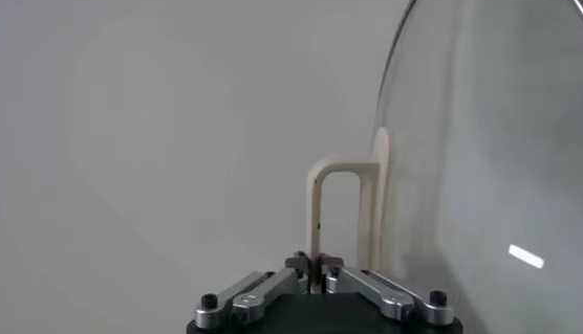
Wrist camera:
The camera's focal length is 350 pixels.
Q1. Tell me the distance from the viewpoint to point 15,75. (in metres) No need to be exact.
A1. 0.62 metres

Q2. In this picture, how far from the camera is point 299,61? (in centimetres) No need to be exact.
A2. 57 centimetres

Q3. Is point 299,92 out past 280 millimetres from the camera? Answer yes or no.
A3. yes

